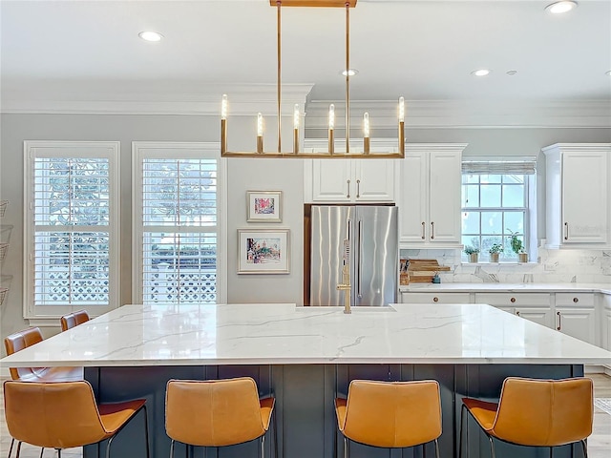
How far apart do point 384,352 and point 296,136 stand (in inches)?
48.8

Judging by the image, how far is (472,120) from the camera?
16.6 ft

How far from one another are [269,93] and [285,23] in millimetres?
1383

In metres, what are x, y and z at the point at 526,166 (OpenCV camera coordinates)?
(2.37, -0.67, 5.16)

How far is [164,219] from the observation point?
14.7 ft

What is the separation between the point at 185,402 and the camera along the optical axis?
1913 millimetres

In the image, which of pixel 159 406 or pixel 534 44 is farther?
pixel 534 44

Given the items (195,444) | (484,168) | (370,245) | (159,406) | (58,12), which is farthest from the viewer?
(484,168)

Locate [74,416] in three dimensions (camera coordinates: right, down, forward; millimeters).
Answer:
(-911, 741, 1898)

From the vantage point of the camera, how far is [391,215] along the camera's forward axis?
4383 mm

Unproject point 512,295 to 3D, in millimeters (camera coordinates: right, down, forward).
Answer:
(1945, 624, 4523)

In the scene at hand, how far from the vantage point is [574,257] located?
16.7ft

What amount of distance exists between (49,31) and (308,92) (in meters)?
2.09

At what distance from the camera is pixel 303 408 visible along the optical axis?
2.35 m

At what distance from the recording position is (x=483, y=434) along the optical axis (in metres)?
2.33

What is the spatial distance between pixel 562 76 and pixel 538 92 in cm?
47

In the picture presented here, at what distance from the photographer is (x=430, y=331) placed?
101 inches

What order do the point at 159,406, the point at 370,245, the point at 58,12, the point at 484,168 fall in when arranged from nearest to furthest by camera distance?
the point at 159,406, the point at 58,12, the point at 370,245, the point at 484,168

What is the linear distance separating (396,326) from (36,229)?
3528 millimetres

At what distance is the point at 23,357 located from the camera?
208 centimetres

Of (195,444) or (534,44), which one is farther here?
(534,44)

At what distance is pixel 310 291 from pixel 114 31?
2608 millimetres

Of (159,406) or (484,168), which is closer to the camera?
(159,406)
